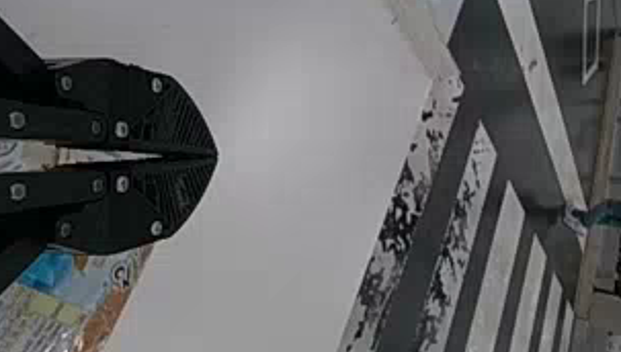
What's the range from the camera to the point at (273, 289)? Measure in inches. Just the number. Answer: 18.2
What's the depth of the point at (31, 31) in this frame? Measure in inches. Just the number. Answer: 11.4
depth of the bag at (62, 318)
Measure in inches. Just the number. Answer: 10.4
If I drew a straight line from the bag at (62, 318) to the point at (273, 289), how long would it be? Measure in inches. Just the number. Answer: 8.8
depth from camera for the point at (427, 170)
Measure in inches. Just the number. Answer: 89.2
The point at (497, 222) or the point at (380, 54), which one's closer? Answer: point at (380, 54)
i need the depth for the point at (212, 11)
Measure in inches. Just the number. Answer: 15.2
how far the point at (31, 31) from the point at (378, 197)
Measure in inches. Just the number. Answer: 16.5
